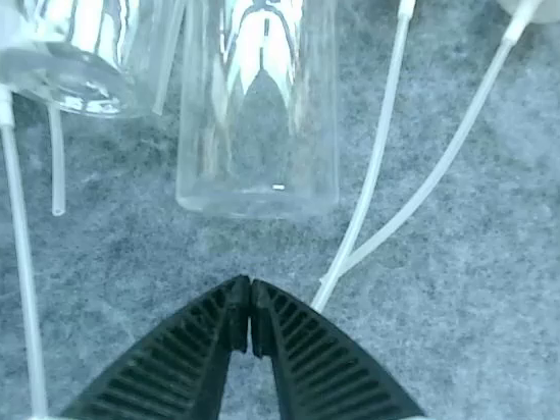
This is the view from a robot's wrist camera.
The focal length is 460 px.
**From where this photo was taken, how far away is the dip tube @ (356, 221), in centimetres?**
13.8 centimetres

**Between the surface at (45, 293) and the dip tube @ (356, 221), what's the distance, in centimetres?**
9.4 centimetres

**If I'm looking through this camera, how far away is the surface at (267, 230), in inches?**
5.4 inches

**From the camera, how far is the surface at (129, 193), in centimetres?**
14.0 centimetres

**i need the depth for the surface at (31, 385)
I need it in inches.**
5.2 inches

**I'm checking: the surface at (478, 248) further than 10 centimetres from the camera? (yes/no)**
yes

